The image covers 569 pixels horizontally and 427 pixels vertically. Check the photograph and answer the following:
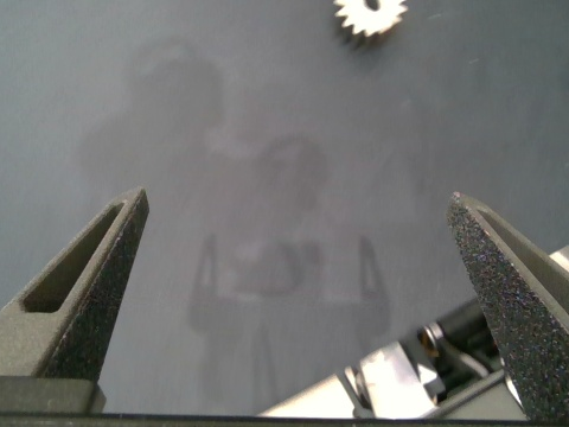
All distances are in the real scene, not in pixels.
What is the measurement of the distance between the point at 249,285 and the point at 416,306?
4.57 inches

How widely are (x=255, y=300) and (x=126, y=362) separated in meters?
0.098

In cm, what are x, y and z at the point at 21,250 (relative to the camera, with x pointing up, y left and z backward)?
(-2.6, 18.2, -25.5)

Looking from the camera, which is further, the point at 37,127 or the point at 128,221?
the point at 37,127

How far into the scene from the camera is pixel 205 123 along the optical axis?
0.876 feet

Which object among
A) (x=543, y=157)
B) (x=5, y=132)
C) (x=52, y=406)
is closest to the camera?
(x=52, y=406)

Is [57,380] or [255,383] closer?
[57,380]

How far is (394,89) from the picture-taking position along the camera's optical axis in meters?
0.275

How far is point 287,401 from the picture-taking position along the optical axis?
26.1 cm

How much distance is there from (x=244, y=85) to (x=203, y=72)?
3.1 centimetres

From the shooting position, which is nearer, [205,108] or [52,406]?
[52,406]

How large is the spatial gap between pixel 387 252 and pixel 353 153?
0.236 ft

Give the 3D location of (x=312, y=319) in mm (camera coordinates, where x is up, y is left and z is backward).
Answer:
(-73, -19, -265)

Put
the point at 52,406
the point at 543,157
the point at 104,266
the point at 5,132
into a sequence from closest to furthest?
the point at 52,406, the point at 104,266, the point at 5,132, the point at 543,157

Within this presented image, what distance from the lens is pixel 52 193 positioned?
0.259 m

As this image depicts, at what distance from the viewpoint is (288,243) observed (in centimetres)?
26.6

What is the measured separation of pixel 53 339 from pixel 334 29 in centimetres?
26.9

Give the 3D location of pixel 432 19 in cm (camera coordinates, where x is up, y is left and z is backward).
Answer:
(13.9, -10.5, -27.9)

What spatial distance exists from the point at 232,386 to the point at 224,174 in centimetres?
14.4

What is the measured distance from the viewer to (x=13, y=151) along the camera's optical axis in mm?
258

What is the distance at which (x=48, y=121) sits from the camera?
0.855ft

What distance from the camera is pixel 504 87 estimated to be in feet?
0.919

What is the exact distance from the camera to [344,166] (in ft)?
0.888
